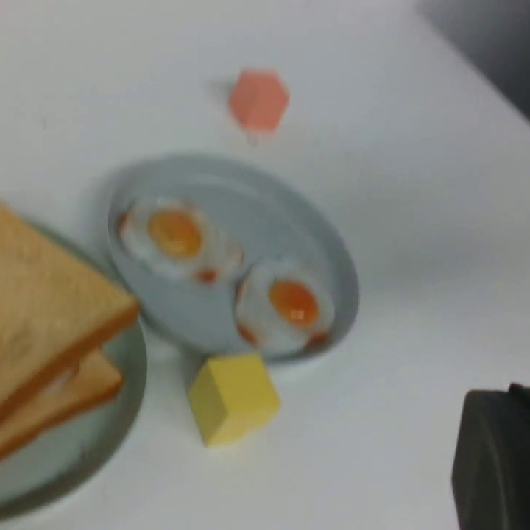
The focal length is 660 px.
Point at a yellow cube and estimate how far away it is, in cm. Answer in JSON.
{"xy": [232, 392], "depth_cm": 35.5}
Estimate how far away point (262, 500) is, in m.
0.360
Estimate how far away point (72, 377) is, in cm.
33.6
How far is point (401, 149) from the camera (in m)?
0.707
